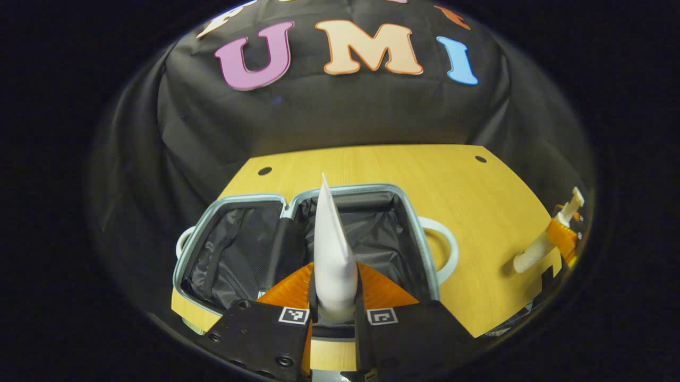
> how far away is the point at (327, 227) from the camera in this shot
10.0 centimetres, roughly.
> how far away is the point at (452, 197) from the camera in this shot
38.8 centimetres, roughly.
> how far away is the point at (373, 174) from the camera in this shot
50.1 centimetres, roughly.
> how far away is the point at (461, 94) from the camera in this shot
42.9 centimetres, roughly.
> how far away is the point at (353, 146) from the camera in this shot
65.5 centimetres, roughly.
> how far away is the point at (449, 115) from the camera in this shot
51.4 centimetres, roughly.
